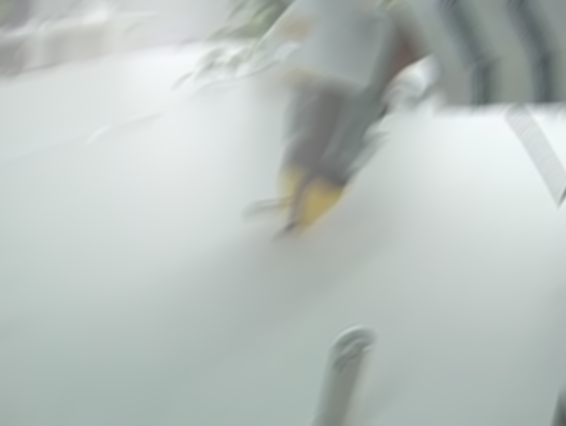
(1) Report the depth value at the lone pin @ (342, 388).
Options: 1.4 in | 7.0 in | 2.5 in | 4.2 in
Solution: 7.0 in
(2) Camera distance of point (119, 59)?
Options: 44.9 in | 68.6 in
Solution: 44.9 in
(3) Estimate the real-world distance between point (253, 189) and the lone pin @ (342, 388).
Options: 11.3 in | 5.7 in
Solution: 11.3 in
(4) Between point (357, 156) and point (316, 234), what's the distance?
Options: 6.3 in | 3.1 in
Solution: 3.1 in
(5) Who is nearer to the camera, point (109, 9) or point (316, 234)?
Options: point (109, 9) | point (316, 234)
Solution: point (316, 234)
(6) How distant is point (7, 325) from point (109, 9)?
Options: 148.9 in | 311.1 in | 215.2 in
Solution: 148.9 in
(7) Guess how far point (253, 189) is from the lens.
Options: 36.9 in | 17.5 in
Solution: 17.5 in
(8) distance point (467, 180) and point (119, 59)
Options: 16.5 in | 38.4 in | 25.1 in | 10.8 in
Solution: 38.4 in
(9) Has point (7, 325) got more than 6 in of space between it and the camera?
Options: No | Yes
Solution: Yes
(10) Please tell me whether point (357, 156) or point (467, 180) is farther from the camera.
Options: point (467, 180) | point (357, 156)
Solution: point (467, 180)
